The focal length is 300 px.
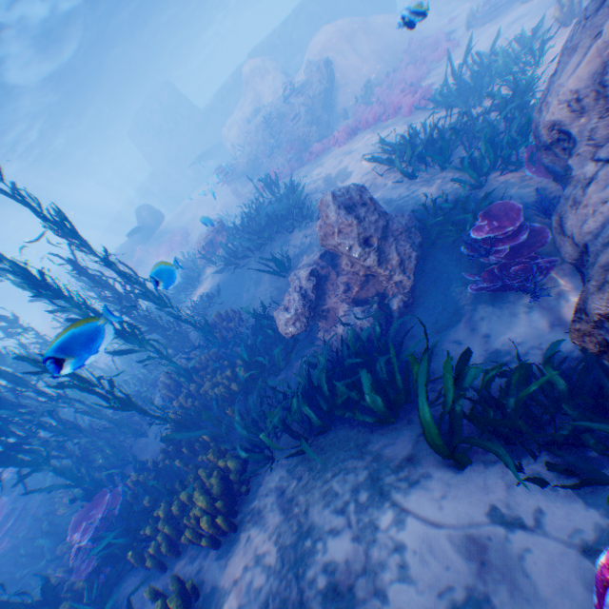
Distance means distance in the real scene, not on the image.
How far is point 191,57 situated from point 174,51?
9.91m

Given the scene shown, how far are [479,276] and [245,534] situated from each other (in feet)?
19.4

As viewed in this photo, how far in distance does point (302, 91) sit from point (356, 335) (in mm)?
16526

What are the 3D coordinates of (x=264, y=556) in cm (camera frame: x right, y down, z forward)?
(-52, 324, 392)

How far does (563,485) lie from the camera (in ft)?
9.10

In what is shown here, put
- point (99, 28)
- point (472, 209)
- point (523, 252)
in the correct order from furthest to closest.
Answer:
point (99, 28)
point (472, 209)
point (523, 252)

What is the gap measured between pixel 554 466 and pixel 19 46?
989 inches

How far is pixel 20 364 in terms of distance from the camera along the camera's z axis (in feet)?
31.8

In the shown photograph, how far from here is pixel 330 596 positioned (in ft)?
9.38

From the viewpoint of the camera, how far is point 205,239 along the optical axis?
508 inches

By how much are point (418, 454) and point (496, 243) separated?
12.2 ft

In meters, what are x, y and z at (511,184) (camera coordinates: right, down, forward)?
(4.41, -2.57, 6.49)

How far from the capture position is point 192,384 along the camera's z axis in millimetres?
7953

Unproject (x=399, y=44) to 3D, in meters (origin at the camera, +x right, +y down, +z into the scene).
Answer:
(5.34, -14.68, 17.17)

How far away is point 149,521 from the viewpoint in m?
6.09

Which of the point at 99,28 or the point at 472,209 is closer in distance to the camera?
the point at 472,209

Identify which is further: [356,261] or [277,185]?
[277,185]

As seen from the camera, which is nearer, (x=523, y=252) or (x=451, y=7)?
(x=523, y=252)

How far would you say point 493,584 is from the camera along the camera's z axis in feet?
8.05

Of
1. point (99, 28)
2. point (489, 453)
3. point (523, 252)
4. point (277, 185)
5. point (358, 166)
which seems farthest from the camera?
point (99, 28)

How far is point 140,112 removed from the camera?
34656 millimetres

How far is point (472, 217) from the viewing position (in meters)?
6.00

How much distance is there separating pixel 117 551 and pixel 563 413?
745cm
